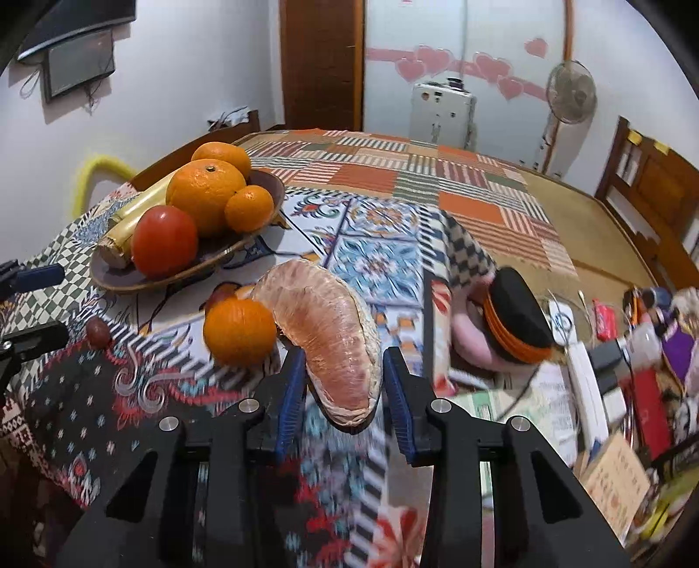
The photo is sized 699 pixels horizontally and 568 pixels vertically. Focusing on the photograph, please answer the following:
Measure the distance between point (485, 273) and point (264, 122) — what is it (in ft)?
8.982

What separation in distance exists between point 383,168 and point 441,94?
961mm

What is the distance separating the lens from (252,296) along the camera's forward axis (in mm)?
149

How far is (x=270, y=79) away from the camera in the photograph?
203.9 cm

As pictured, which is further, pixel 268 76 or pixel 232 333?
pixel 268 76

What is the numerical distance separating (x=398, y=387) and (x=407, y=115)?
208.1 centimetres

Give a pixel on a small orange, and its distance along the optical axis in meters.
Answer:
[239,330], 0.114 meters

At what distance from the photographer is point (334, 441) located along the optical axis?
0.106 m

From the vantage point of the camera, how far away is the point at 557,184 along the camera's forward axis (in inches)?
35.50

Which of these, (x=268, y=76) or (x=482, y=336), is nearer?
(x=482, y=336)

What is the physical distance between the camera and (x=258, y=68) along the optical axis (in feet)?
5.906

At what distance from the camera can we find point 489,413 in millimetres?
260

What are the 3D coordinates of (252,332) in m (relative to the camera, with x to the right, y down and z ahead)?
(-0.040, 0.019, 0.115)

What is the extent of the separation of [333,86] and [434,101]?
4.386 feet

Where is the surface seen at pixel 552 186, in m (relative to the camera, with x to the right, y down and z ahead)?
(0.937, -0.460, 0.865)

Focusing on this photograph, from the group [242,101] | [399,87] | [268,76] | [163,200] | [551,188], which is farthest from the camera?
[268,76]

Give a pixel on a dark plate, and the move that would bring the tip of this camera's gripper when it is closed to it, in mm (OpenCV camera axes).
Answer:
(131, 280), offset (-156, -44, 26)

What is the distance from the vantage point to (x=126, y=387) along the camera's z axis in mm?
112

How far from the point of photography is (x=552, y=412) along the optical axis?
25.3 cm

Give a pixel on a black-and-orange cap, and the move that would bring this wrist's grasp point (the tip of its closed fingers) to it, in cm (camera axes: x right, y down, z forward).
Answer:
[520,319], offset (19.8, -0.4, 12.3)

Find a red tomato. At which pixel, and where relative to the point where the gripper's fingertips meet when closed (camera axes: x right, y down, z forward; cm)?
(164, 240), offset (-10.4, -6.5, 0.1)

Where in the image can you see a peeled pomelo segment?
(332, 332)
